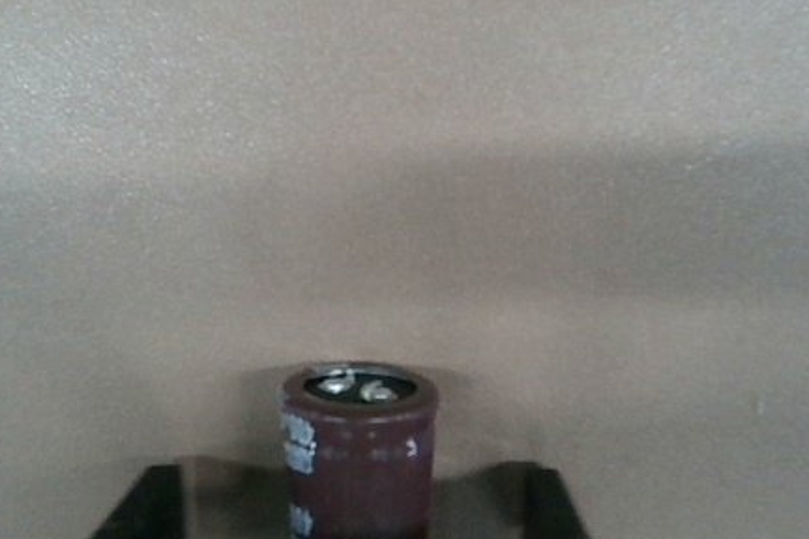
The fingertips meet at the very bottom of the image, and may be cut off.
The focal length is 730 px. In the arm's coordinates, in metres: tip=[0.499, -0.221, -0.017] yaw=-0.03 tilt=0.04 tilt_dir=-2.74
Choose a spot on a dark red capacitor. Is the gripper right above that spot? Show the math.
Dark red capacitor: pixel (358, 511)
Where the gripper would land: (351, 519)
Error right in the picture: about 0.005 m
Error up in the picture: about 0.021 m
Picture right, in the arm's axes = (cos(yaw), sin(yaw)) = (cos(-0.03), sin(-0.03)) = (1.000, -0.030)
Picture up, in the arm's axes = (-sin(yaw), cos(yaw)) = (0.030, 1.000)
Move = error right * picture right + error up * picture up = 0.005 * (1.000, -0.030) + 0.021 * (0.030, 1.000) = (0.006, 0.021) m
New position = tip + move = (0.499, -0.221) + (0.006, 0.021) = (0.505, -0.200) m
Distance to move = sqrt(0.006^2 + 0.021^2) = 0.022 m
Lined up (within 0.02 m)? 0.022 >= 0.02, so no
